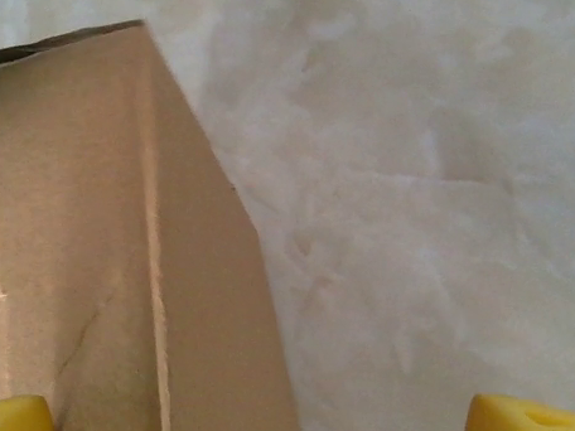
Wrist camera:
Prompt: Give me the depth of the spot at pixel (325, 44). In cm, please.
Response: 28 centimetres

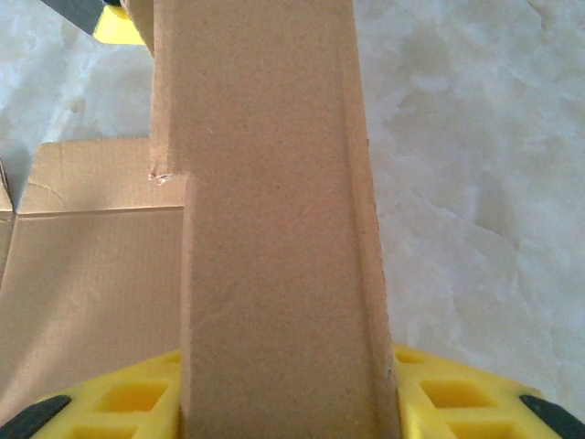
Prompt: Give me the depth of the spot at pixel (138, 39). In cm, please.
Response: 13 centimetres

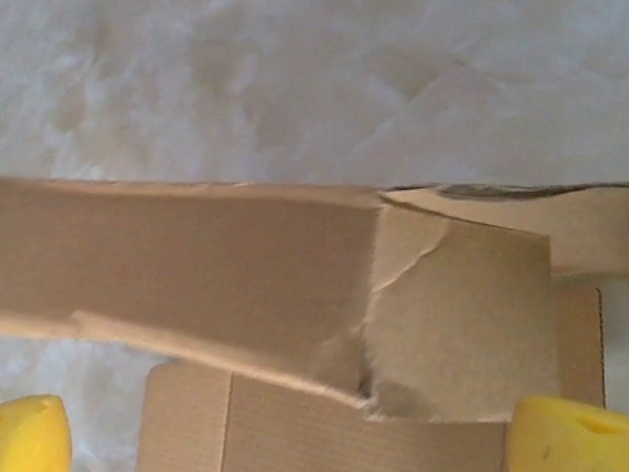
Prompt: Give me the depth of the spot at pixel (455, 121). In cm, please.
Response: 28 centimetres

